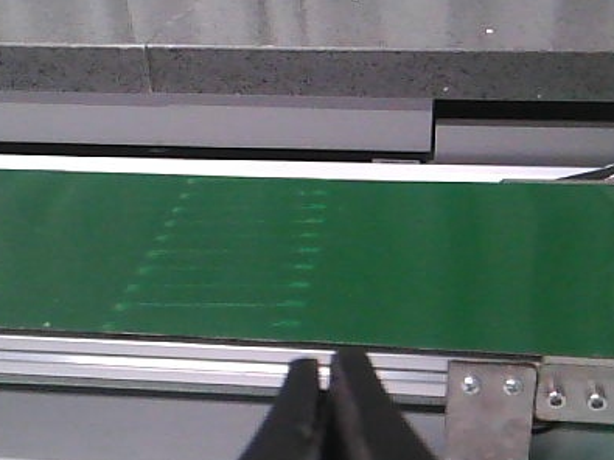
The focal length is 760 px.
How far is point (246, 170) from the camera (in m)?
0.612
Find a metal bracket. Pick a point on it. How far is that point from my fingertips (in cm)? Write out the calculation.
Where the fingertips would meet: at (341, 414), depth ≈ 11.7 cm
Metal bracket: at (490, 393), depth ≈ 29.6 cm
Ahead = object depth − fingertip depth = 29.6 − 11.7 = 17.9 cm
Right of the fingertips ≈ 6.2 cm
Down from the fingertips ≈ 4.1 cm
Total distance = √(ahead² + right² + down²) = √(17.9² + 6.2² + 4.1²) = 19.4 cm
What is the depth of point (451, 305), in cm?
32.1
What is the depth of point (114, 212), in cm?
39.9
